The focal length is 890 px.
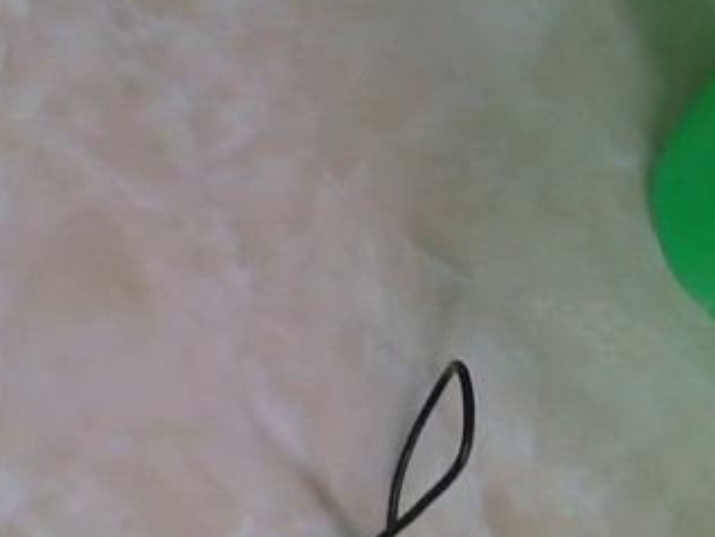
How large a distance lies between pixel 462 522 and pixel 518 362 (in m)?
0.05

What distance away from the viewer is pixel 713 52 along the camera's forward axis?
258 millimetres

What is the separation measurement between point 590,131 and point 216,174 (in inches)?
4.09

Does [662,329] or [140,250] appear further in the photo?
[662,329]

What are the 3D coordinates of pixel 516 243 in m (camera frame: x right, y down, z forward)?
(0.043, -0.007, 0.243)

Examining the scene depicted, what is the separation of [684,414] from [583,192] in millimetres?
71

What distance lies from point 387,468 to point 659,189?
10.3cm

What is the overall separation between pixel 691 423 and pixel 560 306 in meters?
0.05

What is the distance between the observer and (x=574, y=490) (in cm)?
24.8

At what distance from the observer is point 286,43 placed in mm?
226

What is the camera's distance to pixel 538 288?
0.24 m

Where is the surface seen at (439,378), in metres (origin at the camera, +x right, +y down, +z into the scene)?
(0.022, 0.029, 0.237)

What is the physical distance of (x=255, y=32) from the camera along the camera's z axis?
0.22 metres

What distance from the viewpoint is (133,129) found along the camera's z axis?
216mm

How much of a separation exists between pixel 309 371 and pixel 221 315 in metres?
0.03

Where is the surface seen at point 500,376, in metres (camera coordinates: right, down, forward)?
(0.038, 0.029, 0.242)

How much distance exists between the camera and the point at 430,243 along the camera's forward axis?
0.24m

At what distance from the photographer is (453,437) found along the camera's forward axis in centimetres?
23.9

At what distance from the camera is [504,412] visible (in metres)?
0.24

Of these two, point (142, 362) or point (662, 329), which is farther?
point (662, 329)

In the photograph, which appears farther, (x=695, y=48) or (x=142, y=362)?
(x=695, y=48)
